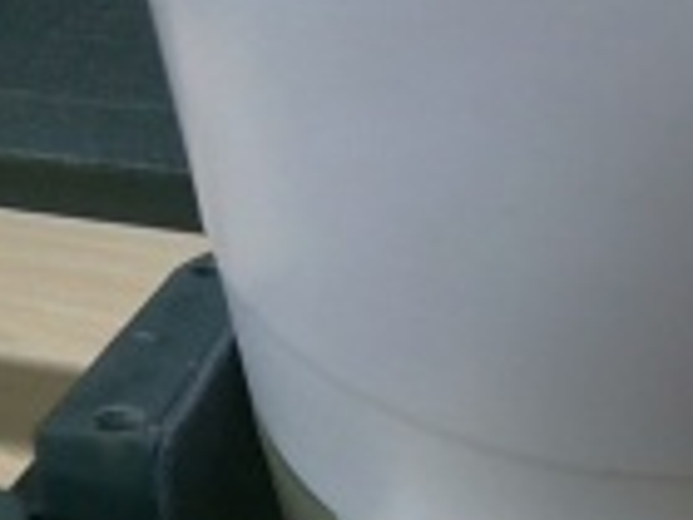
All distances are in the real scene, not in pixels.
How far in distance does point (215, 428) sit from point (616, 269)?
0.041m

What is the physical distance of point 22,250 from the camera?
516mm

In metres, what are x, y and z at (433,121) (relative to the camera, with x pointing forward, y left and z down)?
(0.047, -0.004, -0.006)

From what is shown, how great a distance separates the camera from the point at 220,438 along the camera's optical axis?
0.082m

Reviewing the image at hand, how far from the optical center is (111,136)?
0.659ft

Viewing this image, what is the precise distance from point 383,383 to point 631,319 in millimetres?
16

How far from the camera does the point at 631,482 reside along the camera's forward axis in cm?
5.7

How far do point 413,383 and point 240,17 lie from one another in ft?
0.070

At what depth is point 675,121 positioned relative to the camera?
1.67 inches

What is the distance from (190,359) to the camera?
8.2 centimetres

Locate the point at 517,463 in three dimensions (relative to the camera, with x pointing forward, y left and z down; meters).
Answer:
(0.059, -0.010, 0.011)

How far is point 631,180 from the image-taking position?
0.045 meters

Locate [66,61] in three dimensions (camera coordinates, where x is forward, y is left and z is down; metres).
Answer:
(0.224, 0.054, -0.039)

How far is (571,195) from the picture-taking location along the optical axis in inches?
1.82

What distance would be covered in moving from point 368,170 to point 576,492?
2.2cm

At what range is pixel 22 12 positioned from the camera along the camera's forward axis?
24.3 cm
